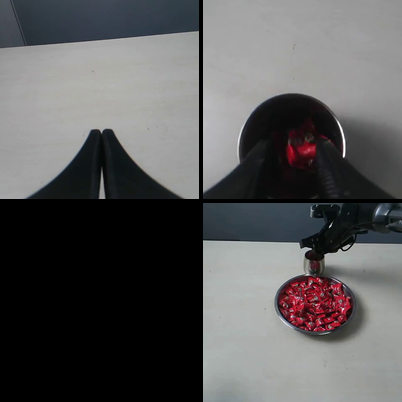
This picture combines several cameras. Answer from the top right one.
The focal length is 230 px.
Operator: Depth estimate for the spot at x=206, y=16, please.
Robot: 0.261 m.
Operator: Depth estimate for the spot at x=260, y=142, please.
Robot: 0.109 m.
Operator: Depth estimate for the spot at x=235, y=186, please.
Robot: 0.074 m.
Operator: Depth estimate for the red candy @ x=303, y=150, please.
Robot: 0.163 m.
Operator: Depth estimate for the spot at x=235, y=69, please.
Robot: 0.239 m.
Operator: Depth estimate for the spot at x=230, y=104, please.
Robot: 0.230 m.
